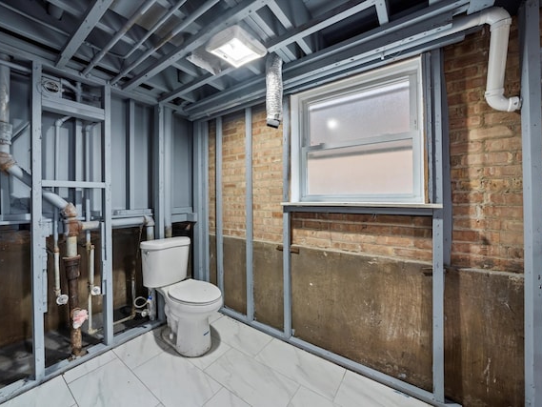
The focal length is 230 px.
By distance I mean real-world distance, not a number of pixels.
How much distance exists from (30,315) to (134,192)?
1240 millimetres

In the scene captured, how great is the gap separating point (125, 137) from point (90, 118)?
37cm

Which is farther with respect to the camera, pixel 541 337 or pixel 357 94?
pixel 357 94

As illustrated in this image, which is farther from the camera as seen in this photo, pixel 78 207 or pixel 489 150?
pixel 78 207

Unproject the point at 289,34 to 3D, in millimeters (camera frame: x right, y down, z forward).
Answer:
(104, -992, 1382)

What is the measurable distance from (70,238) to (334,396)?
212 cm

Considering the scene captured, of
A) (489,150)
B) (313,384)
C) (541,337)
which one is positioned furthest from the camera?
(313,384)

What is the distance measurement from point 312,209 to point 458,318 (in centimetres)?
109

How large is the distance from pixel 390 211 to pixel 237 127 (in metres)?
1.57

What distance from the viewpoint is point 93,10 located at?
119 centimetres

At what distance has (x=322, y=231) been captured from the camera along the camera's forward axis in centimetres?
187

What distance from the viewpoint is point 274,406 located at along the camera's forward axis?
1.40 m

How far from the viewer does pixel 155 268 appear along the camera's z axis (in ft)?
6.58

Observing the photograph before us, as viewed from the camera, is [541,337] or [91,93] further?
[91,93]

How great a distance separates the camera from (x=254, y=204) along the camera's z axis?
2221 mm

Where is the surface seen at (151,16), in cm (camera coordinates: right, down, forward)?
(-72, -113, 139)

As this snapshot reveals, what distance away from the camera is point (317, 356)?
1821 mm

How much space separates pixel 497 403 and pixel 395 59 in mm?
2059

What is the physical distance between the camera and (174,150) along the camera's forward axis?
2507 millimetres

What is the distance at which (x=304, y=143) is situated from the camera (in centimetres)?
198

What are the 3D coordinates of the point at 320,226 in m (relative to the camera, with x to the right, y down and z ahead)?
(0.39, 0.18, 1.88)

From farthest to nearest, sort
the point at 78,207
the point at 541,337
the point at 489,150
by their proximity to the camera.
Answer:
the point at 78,207 > the point at 489,150 > the point at 541,337

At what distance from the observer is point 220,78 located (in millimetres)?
2066
